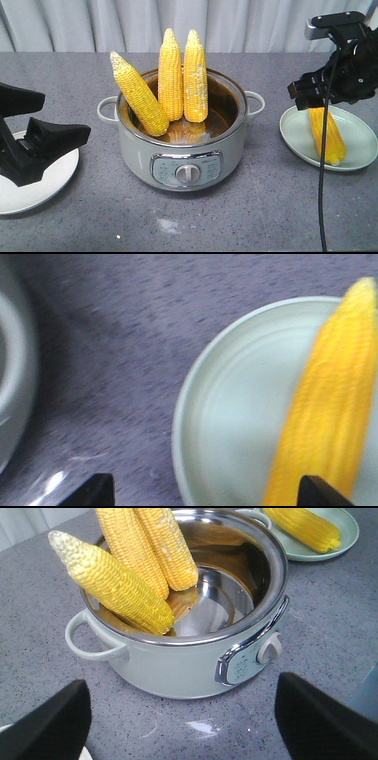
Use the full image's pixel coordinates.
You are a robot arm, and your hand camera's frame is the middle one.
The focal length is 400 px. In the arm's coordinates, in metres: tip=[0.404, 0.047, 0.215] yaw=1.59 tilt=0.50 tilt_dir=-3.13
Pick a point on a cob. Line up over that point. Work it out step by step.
Cob: at (329, 417)
Where the gripper would land: (202, 478)
Offset right in the image: about 0.072 m
Offset up in the image: about 0.039 m
Image right, in the arm's axes = (cos(yaw), sin(yaw)) = (cos(1.59), sin(1.59)) = (-0.019, 1.000)
Image up, in the arm's axes = (-sin(yaw), cos(yaw)) = (-1.000, -0.019)
Move = offset right * image right + offset up * image up = 0.072 * (-0.019, 1.000) + 0.039 * (-1.000, -0.019) = (-0.040, 0.071) m
Goal = tip + move = (0.404, 0.047) + (-0.040, 0.071) = (0.364, 0.118) m
Distance to move = sqrt((-0.040)^2 + 0.071^2) = 0.081 m
Lined up to begin with (within 0.02 m)? 0.081 >= 0.02, so no
